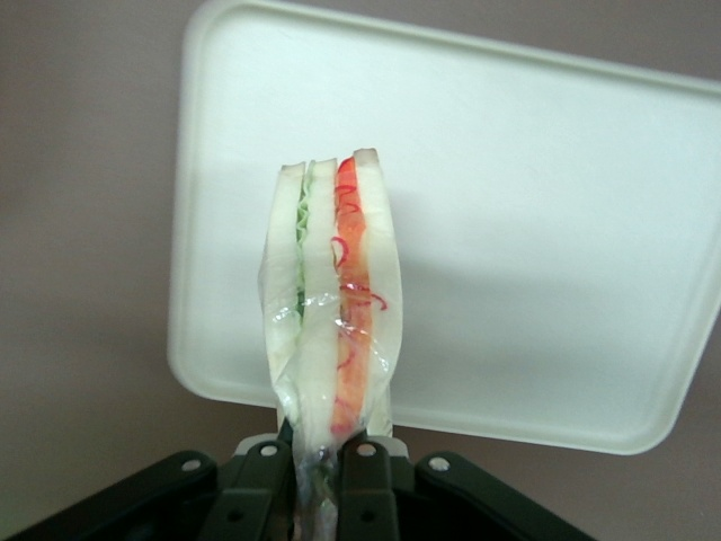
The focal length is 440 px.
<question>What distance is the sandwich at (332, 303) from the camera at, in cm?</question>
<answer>14.5 cm.</answer>
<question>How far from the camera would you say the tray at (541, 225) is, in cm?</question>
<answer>29.7 cm.</answer>
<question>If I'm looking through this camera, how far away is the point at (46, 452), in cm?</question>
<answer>34.1 cm.</answer>
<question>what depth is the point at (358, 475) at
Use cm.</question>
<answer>10.5 cm.</answer>
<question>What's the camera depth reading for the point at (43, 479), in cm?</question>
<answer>34.8 cm.</answer>
